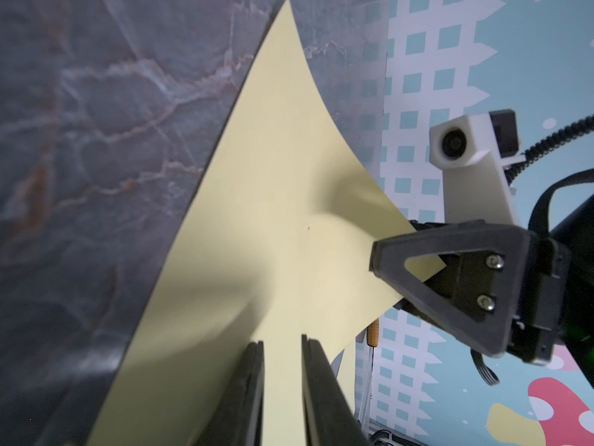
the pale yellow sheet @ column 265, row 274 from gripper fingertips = 3.0 cm
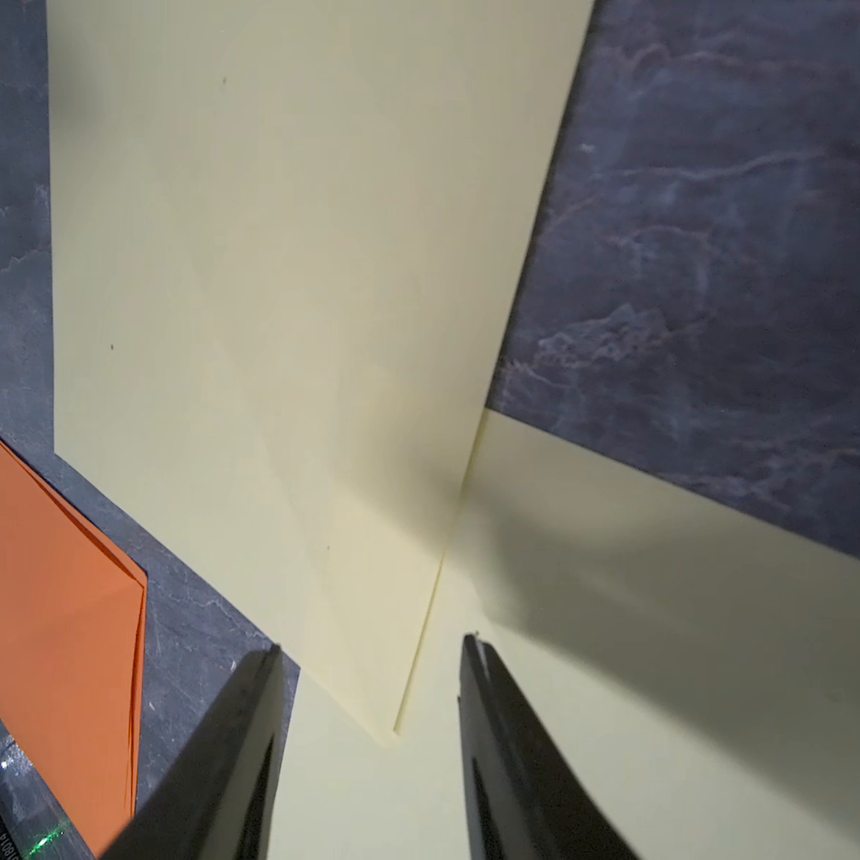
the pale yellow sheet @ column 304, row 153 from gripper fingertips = 11.4 cm
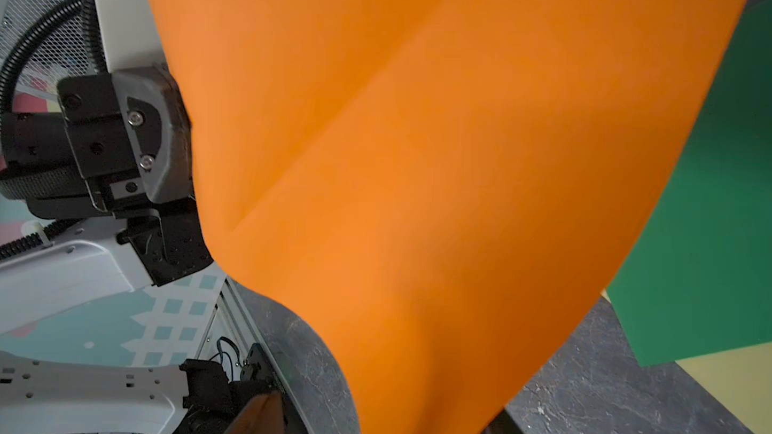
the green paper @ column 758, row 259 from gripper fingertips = 27.2 cm
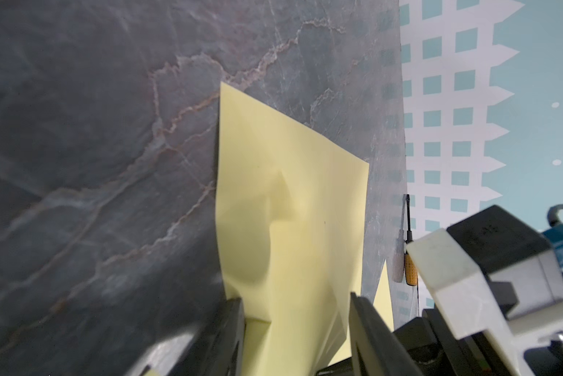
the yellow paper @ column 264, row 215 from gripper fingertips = 3.9 cm
